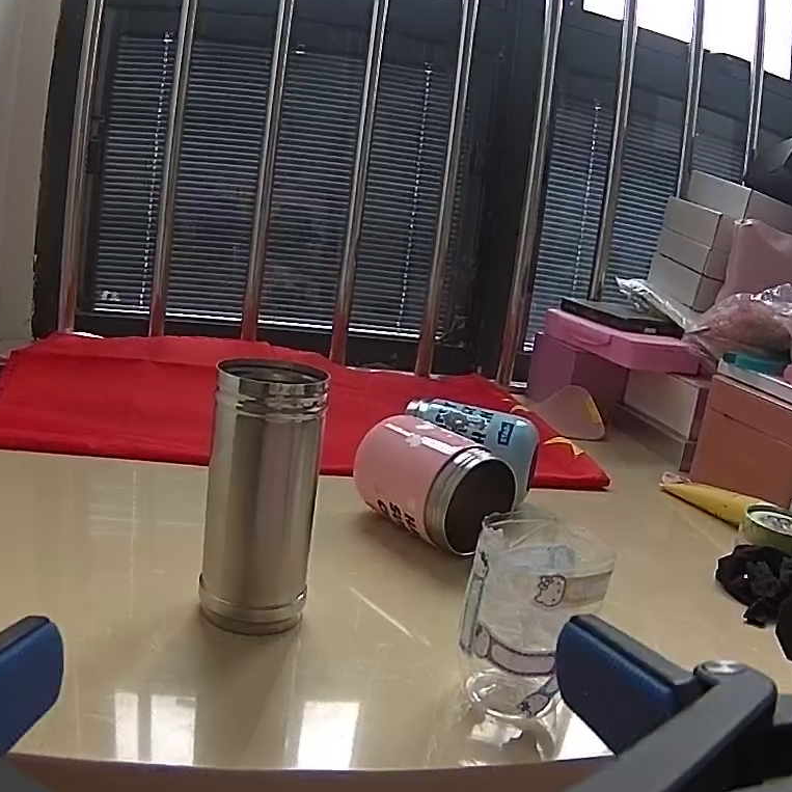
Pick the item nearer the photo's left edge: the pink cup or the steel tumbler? The steel tumbler
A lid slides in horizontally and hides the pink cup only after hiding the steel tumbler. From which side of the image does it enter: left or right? Left
